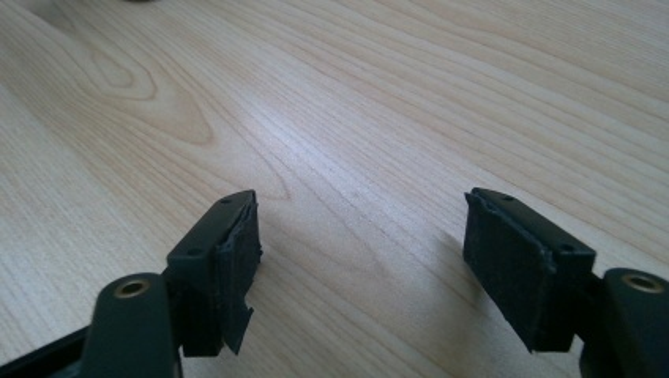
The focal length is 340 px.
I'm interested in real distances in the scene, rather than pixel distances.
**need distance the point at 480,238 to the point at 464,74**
9.5 cm

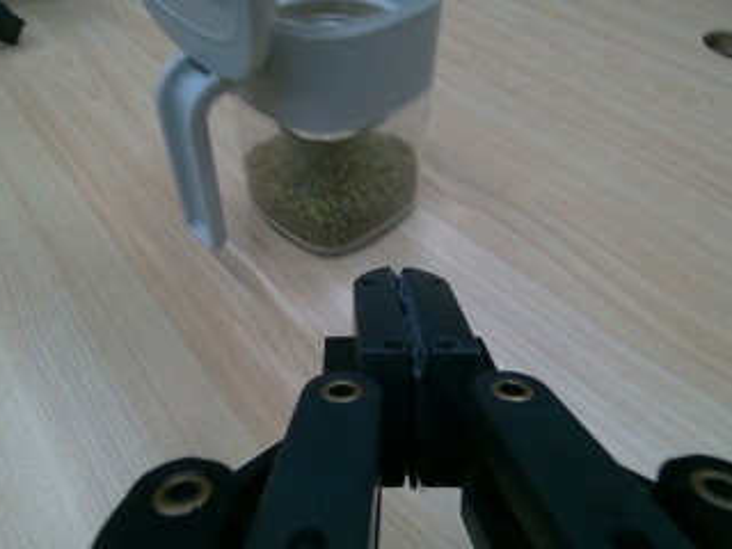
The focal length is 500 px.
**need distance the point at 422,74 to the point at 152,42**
26.5 cm

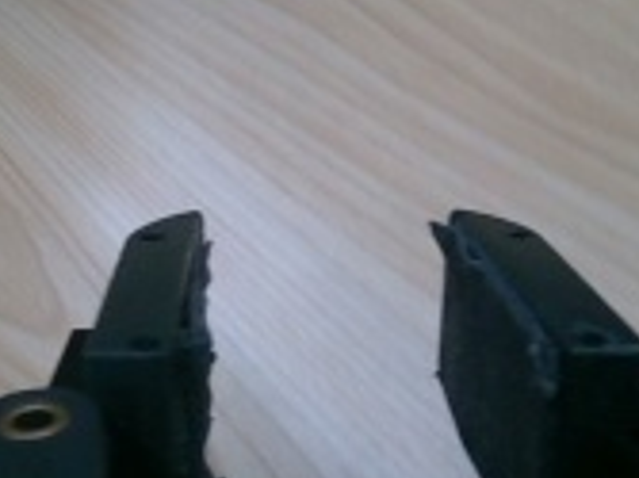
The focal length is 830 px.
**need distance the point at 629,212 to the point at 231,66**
9.8 cm

